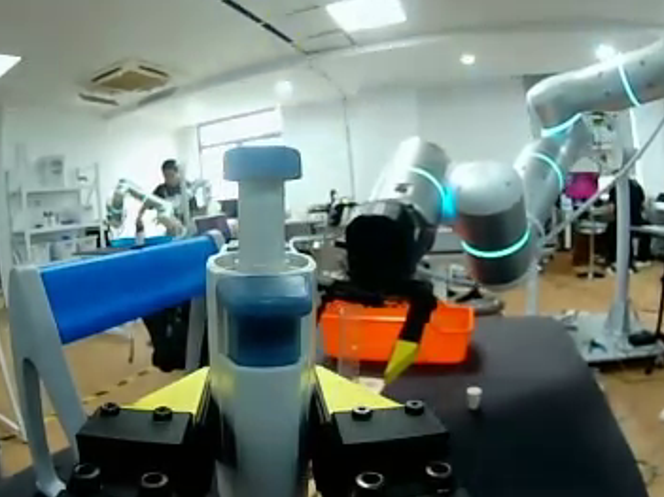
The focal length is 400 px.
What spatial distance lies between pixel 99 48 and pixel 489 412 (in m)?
3.86

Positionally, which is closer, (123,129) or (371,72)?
(371,72)

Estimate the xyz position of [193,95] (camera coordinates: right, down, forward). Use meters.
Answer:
(-1.702, -1.943, 4.596)

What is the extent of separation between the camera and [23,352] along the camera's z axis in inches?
9.99

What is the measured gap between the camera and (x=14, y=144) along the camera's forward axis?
356.1 cm

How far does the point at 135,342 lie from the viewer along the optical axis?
2.88 meters

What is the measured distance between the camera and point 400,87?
5.25 m

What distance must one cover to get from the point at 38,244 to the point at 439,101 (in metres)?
5.47

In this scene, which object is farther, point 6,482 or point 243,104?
point 243,104

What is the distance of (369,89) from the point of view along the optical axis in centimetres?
533.7

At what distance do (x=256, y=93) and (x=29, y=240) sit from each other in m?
3.40

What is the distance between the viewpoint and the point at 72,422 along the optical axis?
249 millimetres

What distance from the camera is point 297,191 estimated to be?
19.141 feet

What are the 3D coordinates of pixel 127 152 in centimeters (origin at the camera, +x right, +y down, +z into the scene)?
(-297.8, -141.7, 524.3)

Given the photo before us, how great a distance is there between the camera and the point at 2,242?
3.66 meters

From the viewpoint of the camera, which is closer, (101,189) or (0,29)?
(0,29)

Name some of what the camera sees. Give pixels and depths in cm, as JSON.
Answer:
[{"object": "pipette", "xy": [260, 439], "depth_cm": 8.4}]

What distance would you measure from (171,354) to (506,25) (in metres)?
4.07
